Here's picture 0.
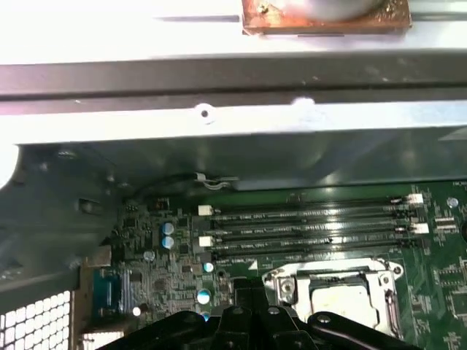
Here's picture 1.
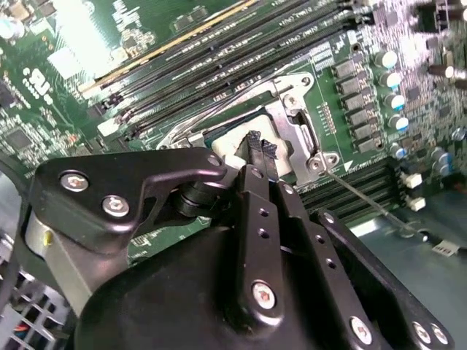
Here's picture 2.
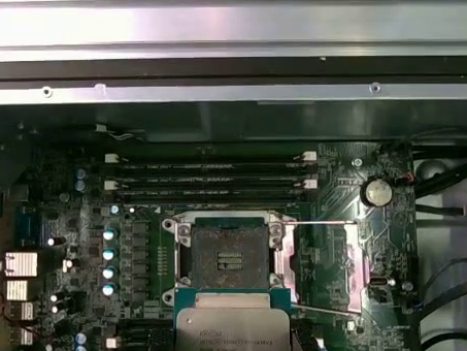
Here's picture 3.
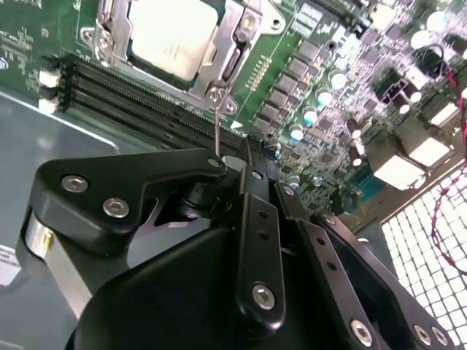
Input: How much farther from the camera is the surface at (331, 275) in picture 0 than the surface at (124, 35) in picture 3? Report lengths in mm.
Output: 42 millimetres.
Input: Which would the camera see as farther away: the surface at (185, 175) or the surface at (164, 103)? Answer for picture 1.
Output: The surface at (164, 103).
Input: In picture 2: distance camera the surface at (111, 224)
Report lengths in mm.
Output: 310 millimetres.
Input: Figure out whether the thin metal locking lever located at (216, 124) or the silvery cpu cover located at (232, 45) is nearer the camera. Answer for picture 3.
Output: The silvery cpu cover.
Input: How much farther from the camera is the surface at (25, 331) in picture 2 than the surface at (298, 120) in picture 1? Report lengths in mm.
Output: 109 millimetres.
